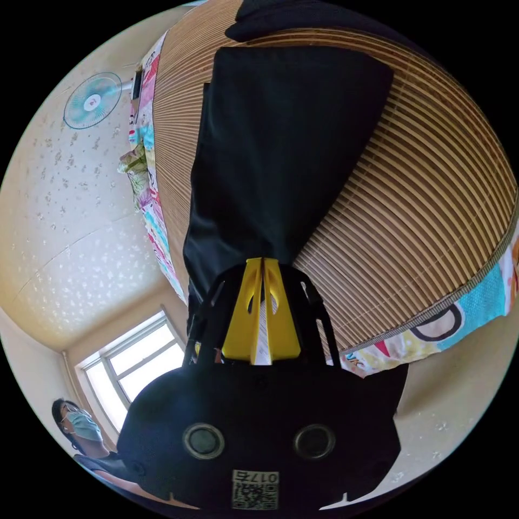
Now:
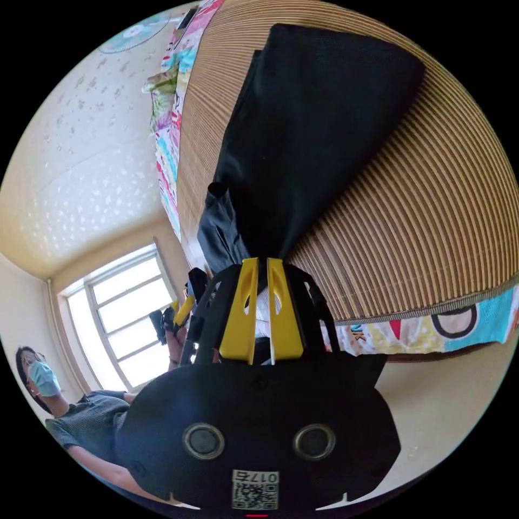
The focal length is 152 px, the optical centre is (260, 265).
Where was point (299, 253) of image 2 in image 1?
hidden
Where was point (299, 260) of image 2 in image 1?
hidden
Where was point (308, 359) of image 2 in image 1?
on the gripper
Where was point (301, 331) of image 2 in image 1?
on the gripper
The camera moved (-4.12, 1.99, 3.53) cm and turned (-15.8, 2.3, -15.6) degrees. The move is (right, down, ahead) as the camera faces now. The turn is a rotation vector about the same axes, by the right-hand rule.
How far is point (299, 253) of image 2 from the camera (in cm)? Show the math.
Match in image 1: hidden, so can't triangulate
Estimated depth ≈ 20.1 cm
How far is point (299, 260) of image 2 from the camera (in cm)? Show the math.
Match in image 1: hidden, so can't triangulate
Estimated depth ≈ 20.6 cm
